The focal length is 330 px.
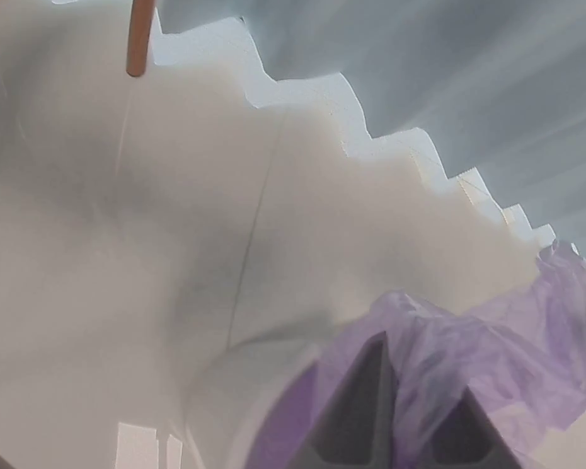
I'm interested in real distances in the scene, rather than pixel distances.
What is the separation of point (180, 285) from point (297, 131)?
0.285m

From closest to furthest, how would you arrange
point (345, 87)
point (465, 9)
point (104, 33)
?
point (465, 9) → point (104, 33) → point (345, 87)

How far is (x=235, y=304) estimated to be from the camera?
1.349ft

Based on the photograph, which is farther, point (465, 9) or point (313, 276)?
point (313, 276)

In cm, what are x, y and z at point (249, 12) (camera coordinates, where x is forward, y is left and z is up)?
(44.1, 8.6, 33.2)

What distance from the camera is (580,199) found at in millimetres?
592

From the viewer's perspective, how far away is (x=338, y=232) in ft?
1.637

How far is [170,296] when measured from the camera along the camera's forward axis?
0.382 metres

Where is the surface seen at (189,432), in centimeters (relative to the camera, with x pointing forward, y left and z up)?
(35.1, 12.2, -21.7)

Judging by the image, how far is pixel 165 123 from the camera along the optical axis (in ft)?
1.374

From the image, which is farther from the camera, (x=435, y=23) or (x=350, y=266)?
(x=350, y=266)

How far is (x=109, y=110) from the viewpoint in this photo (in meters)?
0.389

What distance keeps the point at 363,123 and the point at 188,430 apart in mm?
529

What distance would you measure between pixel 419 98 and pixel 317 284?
1.022 feet

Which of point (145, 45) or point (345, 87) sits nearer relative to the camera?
point (145, 45)

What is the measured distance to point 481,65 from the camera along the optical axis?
0.326 metres

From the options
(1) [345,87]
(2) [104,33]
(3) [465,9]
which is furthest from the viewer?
(1) [345,87]

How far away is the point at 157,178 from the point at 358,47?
1.123 feet

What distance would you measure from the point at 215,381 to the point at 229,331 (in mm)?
60

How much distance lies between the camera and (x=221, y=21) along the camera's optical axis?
1.449 ft

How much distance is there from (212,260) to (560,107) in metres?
0.559

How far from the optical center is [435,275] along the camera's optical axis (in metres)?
0.562

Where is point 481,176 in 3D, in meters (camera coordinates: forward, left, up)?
(0.668, -0.436, 0.125)
